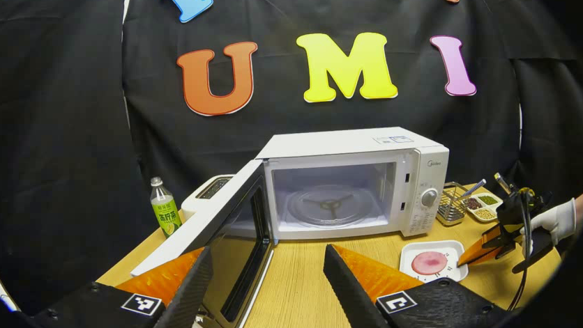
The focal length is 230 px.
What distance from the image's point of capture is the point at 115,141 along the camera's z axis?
60.7 centimetres

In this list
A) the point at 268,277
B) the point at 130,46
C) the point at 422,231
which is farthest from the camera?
the point at 130,46

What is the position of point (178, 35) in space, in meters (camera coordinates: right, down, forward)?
(-0.416, -0.548, 0.627)

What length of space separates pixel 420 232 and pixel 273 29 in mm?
842

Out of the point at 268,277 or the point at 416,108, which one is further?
the point at 416,108

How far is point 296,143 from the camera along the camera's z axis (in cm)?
51.6

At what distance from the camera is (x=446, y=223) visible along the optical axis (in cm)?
46.8

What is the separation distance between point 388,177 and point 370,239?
0.552 feet

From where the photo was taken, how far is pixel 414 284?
0.276 feet

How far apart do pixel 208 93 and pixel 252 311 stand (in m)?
0.729

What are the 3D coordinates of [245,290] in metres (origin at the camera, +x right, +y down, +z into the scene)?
(-0.066, 0.221, 0.286)

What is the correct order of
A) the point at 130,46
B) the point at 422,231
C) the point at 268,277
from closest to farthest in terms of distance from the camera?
the point at 268,277 → the point at 422,231 → the point at 130,46

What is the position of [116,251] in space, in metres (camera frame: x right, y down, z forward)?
(-0.665, 0.403, 0.602)

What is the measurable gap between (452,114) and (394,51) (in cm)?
35.4

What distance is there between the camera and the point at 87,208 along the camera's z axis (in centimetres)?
51.4

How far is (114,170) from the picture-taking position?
2.000ft

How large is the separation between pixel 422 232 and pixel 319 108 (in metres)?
0.543

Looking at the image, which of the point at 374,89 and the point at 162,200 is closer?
the point at 162,200

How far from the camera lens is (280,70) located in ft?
2.294

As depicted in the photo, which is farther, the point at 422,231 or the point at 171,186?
the point at 171,186

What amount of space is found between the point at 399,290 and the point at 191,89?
2.668 ft

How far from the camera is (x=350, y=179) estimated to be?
24.62 inches

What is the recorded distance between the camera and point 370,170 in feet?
1.915
